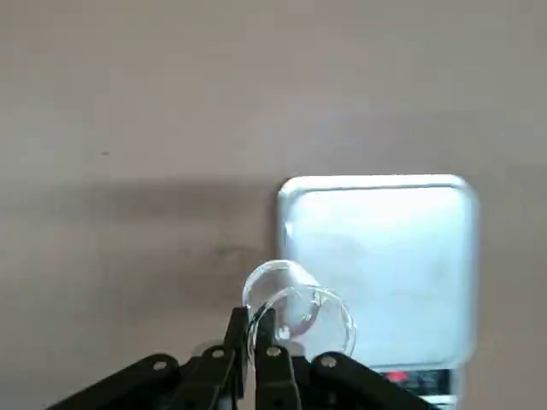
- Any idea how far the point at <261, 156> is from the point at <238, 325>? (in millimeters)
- approx. 160 mm
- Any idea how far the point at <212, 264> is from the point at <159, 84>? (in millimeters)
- approx. 149 mm
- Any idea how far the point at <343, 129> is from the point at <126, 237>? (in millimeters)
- approx. 196 mm
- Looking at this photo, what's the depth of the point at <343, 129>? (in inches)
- approx. 10.4 in
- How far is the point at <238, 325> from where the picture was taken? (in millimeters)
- approx. 131 mm
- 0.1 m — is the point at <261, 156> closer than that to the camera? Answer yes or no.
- no
